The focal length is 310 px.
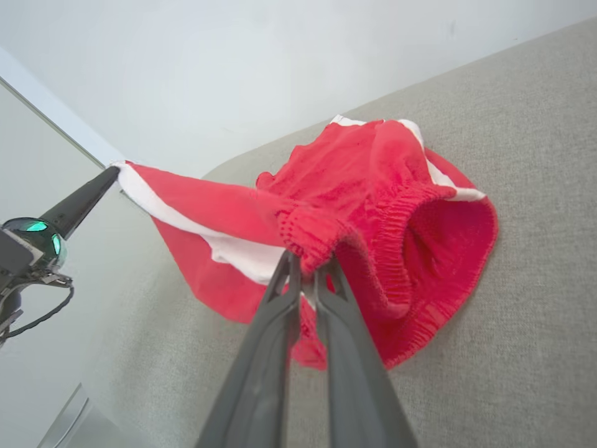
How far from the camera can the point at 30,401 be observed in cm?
97.5

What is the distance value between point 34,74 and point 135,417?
4.012 ft

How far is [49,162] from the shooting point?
111.2cm

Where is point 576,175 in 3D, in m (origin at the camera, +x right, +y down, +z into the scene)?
(0.168, -0.030, 0.172)

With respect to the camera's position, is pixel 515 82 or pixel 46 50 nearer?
pixel 515 82

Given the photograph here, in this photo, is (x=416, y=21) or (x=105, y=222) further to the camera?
(x=105, y=222)

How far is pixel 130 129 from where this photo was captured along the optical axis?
3.397 feet

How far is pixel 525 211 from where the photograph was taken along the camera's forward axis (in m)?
0.177

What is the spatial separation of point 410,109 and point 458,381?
299 millimetres

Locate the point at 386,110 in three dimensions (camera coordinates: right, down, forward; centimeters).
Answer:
(11.0, -14.1, 38.2)

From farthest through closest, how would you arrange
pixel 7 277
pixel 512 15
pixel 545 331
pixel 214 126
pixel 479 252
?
pixel 214 126
pixel 512 15
pixel 7 277
pixel 479 252
pixel 545 331

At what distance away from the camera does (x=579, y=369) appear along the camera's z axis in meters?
0.117

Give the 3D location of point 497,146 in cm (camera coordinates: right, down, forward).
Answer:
(15.1, -5.9, 22.4)

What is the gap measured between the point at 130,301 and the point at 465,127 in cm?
48.8

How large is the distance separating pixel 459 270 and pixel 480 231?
2.9 cm

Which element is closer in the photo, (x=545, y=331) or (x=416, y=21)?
(x=545, y=331)

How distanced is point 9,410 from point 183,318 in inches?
42.96

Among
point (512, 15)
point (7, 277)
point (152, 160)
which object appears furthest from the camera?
point (152, 160)

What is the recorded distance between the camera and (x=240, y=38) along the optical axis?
645mm

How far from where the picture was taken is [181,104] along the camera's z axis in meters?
0.850

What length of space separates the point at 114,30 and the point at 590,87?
92.4 centimetres

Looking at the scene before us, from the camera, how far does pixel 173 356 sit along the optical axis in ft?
1.005

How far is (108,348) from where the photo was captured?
16.28 inches
